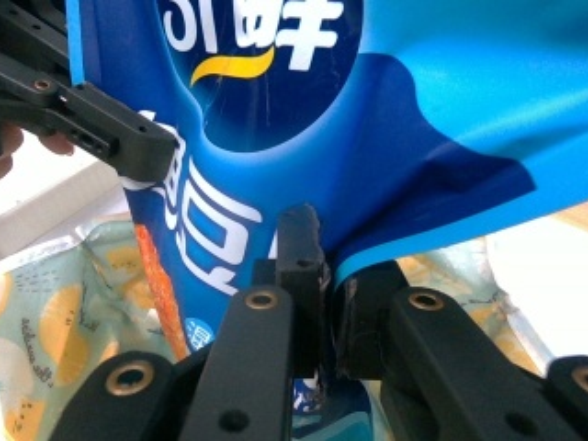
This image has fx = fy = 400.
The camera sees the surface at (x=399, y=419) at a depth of 7 cm.
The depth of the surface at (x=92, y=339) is 19 cm.
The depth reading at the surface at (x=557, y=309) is 26 cm.
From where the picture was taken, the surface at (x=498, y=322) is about 17 cm away.
